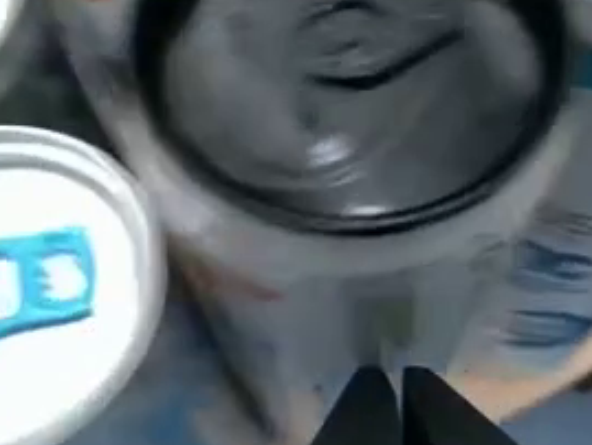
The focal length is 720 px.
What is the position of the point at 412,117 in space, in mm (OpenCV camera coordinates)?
(14, -12, 84)

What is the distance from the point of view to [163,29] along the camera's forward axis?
94 mm

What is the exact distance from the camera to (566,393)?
0.241m

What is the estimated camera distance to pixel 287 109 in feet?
0.285

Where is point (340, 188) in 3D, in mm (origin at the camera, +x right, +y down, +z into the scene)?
(5, -4, 82)

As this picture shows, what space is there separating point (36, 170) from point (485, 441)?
73mm

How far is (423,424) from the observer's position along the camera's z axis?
82 millimetres

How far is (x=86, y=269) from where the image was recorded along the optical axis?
97 mm

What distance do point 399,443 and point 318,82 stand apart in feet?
0.143

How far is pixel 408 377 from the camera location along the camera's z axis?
0.097 metres

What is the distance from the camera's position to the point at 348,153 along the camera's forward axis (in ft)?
0.274

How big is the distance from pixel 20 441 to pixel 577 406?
0.203 meters

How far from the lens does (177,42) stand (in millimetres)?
93

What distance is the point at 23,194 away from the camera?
104 millimetres

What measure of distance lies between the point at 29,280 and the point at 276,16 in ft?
0.156

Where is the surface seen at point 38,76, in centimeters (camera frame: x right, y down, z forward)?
(-4.1, -2.3, 11.8)

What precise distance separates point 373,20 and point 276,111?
17mm

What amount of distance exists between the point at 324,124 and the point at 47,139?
0.045 m
